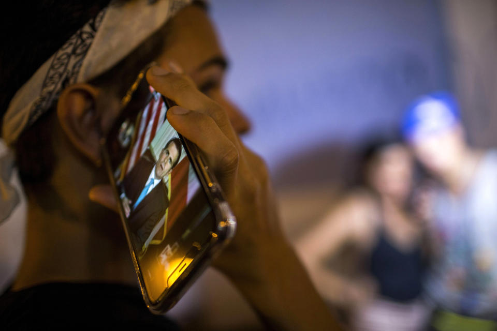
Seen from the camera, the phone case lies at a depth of twelve inches.
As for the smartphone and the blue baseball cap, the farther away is the blue baseball cap.
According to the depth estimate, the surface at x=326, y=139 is fifty-three inches from the camera.
